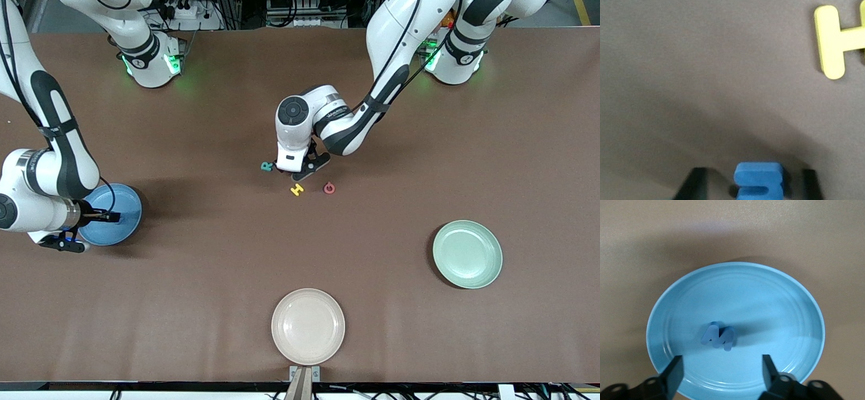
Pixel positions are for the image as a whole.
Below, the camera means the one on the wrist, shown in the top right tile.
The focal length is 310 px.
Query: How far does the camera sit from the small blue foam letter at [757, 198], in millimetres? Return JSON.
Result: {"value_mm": 153}
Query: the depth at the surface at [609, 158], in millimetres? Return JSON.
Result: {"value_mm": 170}
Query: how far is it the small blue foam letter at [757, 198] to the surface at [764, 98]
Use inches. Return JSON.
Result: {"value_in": 1.9}
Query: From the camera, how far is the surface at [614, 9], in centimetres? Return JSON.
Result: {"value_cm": 14.4}
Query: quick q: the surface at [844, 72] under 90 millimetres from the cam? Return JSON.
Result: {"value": false}
